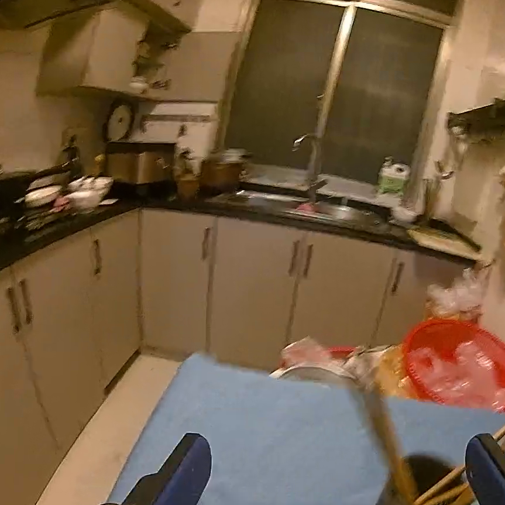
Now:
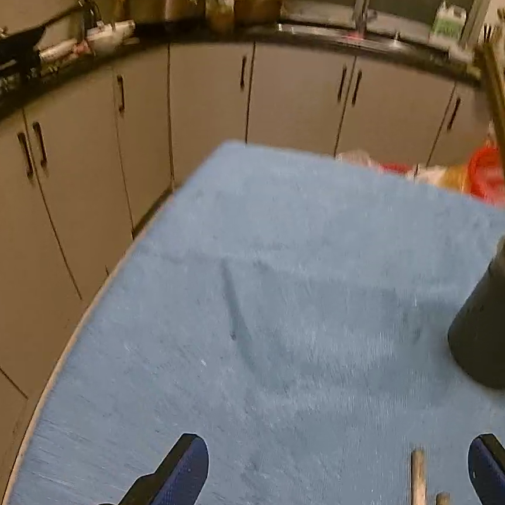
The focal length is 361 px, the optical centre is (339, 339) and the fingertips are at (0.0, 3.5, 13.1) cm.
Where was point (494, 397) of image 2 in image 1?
out of view
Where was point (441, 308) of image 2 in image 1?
out of view
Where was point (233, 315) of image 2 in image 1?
out of view
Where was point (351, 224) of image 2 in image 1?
[288, 446]
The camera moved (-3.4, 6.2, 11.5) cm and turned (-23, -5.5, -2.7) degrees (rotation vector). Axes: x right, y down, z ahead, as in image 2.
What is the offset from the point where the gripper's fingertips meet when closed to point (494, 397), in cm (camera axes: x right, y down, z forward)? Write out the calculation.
In image 1: out of view, so can't triangulate
Depth ≈ 24.6 cm
Right of the camera ≈ 11.5 cm
Down from the camera ≈ 4.3 cm
Offset = (right, down, depth) - fingertips = (11.5, 4.3, 24.6) - (0.0, 3.5, 13.1) = (11.5, 0.8, 11.5) cm
Between the fingers? no
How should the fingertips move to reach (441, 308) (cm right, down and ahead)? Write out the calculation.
In image 1: out of view, so can't triangulate
Depth ≈ 29.0 cm
Right of the camera ≈ 8.5 cm
Down from the camera ≈ -2.6 cm
Offset = (right, down, depth) - fingertips = (8.5, -2.6, 29.0) - (0.0, 3.5, 13.1) = (8.5, -6.1, 15.9) cm
Between the fingers? no
